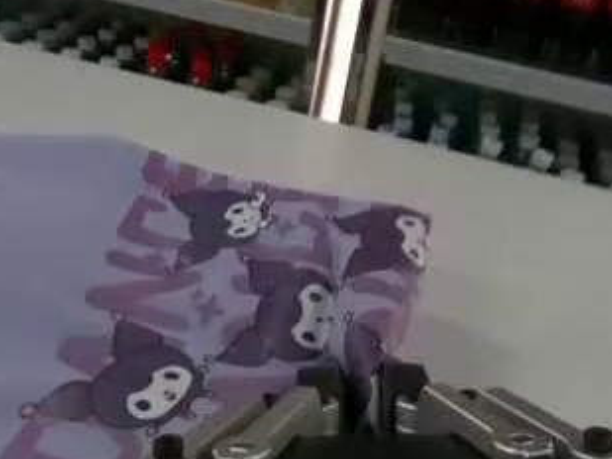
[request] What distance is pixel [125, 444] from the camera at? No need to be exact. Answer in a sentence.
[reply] The camera is separated from pixel [125, 444] by 24 centimetres.
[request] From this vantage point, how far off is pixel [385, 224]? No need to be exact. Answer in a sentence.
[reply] The image puts pixel [385, 224] at a depth of 27 centimetres.
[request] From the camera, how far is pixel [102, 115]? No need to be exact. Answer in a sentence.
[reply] The camera depth at pixel [102, 115] is 44 centimetres.
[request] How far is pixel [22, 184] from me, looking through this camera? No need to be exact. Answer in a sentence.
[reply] Seen from the camera, pixel [22, 184] lies at a depth of 30 centimetres.
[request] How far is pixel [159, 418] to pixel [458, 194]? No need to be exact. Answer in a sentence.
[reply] Pixel [159, 418] and pixel [458, 194] are 25 centimetres apart.
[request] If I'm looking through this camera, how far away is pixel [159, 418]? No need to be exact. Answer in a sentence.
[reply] Looking through the camera, pixel [159, 418] is about 24 centimetres away.
